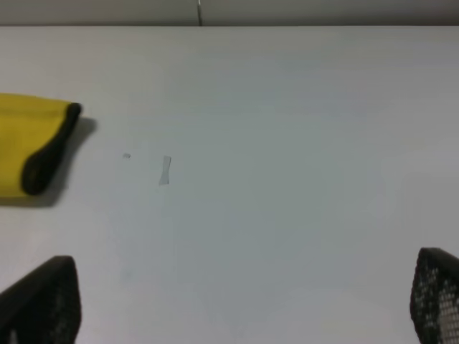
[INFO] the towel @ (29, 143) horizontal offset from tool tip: left by 223 mm
